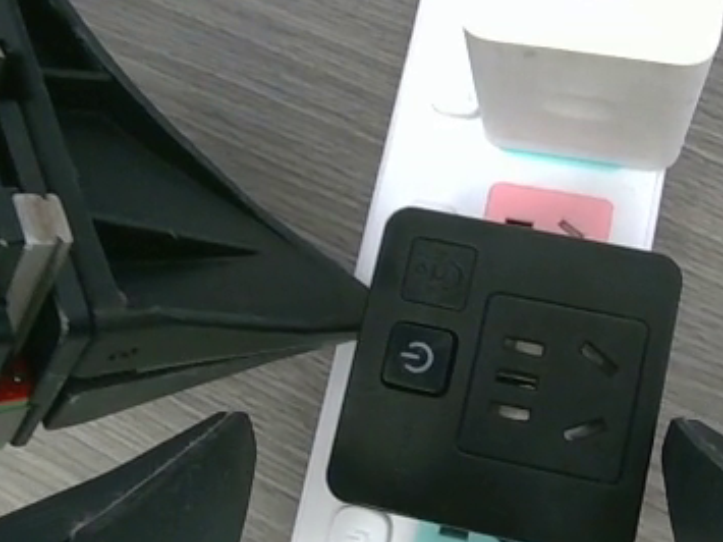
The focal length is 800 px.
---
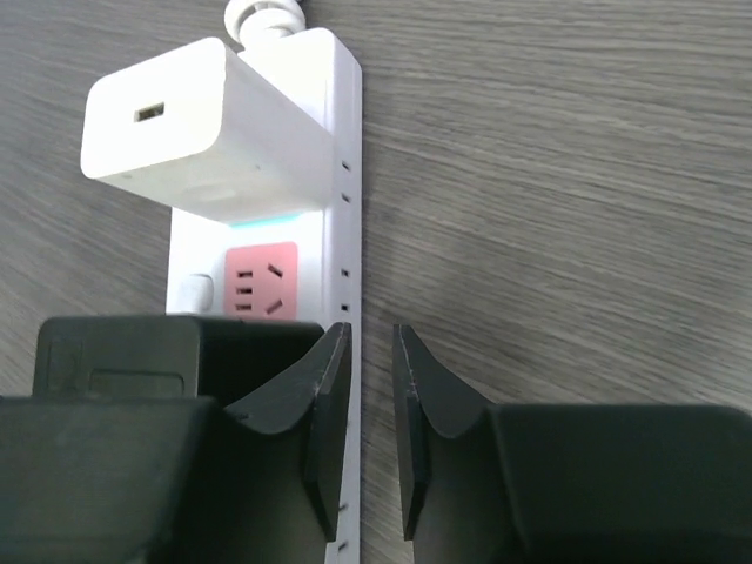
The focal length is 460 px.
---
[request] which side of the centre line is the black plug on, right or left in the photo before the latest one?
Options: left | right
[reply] right
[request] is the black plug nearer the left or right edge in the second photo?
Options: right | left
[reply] left
